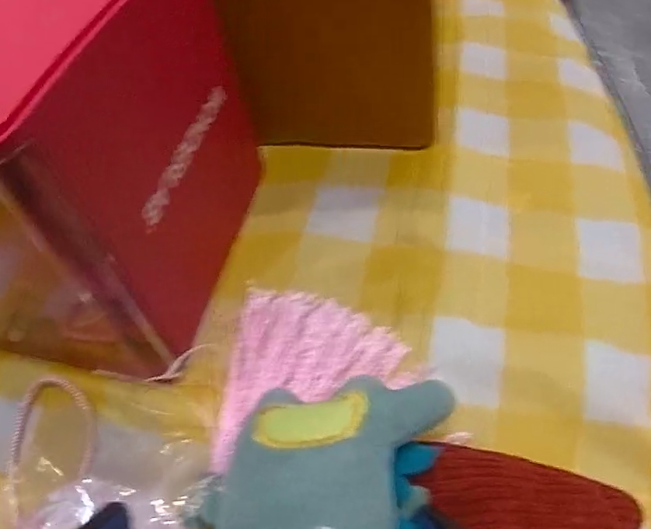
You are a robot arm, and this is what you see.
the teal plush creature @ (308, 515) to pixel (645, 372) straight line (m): 0.13
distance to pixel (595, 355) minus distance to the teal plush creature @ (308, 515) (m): 0.06
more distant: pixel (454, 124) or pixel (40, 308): pixel (454, 124)
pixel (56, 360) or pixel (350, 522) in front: pixel (350, 522)
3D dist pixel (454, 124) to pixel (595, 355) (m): 0.13
